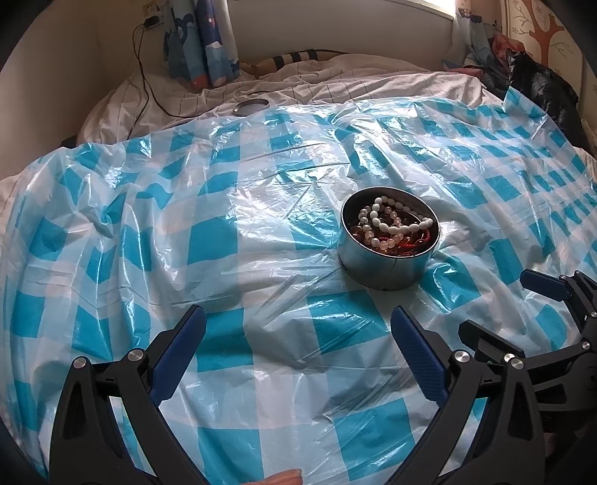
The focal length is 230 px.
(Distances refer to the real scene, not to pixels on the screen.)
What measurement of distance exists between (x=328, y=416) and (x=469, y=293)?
167 mm

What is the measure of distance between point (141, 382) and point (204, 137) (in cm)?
49.3

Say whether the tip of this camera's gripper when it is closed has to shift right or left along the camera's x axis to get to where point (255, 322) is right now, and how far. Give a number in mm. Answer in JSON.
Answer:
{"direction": "left", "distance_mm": 33}

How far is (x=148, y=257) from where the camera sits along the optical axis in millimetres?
219

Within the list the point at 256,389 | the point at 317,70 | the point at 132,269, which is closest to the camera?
the point at 256,389

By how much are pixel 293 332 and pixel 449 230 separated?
20.3 centimetres

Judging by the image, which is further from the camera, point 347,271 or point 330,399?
point 347,271

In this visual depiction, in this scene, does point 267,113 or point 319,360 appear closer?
point 319,360

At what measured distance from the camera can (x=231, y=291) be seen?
194 millimetres

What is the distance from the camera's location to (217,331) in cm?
18.0

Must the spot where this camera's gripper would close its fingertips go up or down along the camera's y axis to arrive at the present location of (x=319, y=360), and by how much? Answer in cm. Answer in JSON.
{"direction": "down", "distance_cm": 5.6}

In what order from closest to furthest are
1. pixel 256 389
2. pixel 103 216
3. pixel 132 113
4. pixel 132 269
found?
pixel 256 389, pixel 132 269, pixel 103 216, pixel 132 113

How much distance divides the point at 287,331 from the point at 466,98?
2.914 ft

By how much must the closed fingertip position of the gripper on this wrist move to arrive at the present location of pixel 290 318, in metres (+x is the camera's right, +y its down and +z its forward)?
(-0.004, 0.026, 0.047)

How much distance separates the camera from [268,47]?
2.224 ft

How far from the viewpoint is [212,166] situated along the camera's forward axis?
1.161 feet

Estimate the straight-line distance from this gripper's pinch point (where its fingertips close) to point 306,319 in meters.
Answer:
0.054

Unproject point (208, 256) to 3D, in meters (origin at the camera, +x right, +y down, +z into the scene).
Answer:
(-0.087, 0.014, 0.217)

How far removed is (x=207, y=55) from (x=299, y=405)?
87.6cm

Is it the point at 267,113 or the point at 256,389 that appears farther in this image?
the point at 267,113

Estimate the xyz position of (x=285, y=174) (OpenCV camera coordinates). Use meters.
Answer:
(-0.016, -0.095, 0.309)

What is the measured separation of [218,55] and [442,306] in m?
0.875

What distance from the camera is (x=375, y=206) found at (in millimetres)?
223

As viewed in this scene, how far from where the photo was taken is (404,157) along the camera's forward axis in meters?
0.314

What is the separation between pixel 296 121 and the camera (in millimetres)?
442

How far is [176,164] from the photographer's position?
38.0cm

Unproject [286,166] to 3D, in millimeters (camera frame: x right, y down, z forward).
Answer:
(-15, -111, 323)
